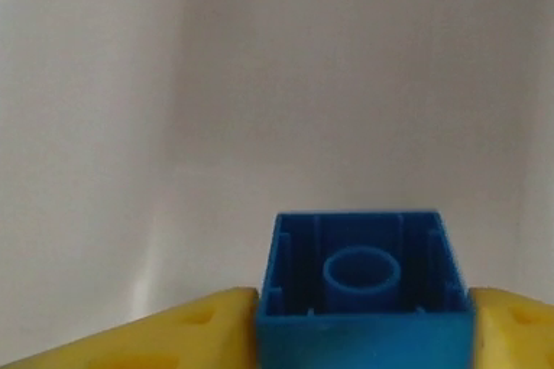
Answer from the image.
Measure the gap from the fingertips to the blue lego at 361,288. Report lengths in cm. Approx. 0.5 cm
